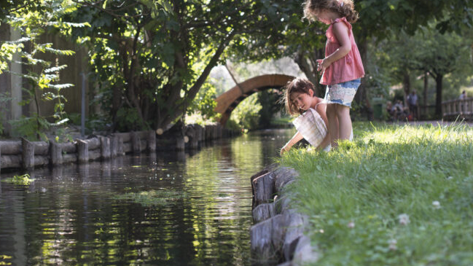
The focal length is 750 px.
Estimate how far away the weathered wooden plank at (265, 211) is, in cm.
504.3
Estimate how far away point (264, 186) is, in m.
6.234
